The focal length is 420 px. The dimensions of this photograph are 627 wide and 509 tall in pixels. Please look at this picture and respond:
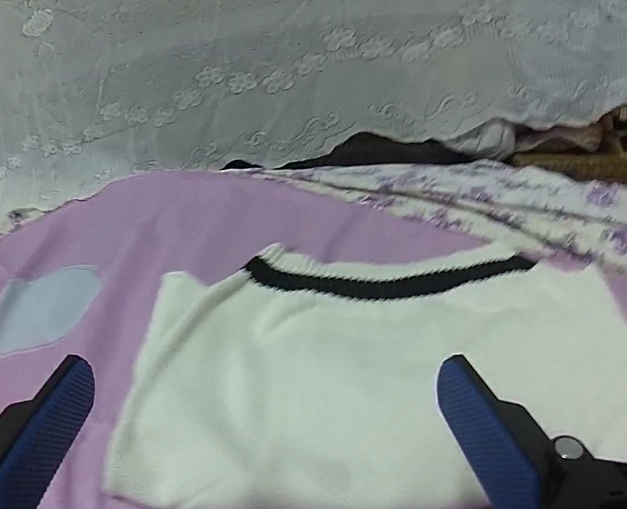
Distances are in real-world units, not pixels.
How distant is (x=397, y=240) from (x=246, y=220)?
0.185m

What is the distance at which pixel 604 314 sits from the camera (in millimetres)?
265

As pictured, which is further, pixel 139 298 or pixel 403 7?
pixel 403 7

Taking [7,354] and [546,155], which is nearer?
[7,354]

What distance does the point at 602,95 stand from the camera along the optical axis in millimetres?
491

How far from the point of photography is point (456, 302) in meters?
0.320

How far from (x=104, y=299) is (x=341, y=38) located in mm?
514

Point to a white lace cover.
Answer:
(338,3)

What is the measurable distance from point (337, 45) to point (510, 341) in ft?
1.715

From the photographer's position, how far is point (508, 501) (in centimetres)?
6.9

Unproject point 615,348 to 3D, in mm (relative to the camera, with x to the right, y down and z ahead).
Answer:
(218, 66, 235)

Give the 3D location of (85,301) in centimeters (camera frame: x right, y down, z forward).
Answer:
(-23.9, 5.1, 39.1)

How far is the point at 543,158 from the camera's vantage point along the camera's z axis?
57.8cm

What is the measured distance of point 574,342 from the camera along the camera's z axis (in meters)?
0.254

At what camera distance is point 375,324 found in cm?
31.7

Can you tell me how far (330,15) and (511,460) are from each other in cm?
66.0

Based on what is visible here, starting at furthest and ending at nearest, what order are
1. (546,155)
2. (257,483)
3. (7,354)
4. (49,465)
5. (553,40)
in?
(546,155) > (553,40) > (7,354) > (257,483) > (49,465)

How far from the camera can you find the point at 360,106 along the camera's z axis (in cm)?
64.5
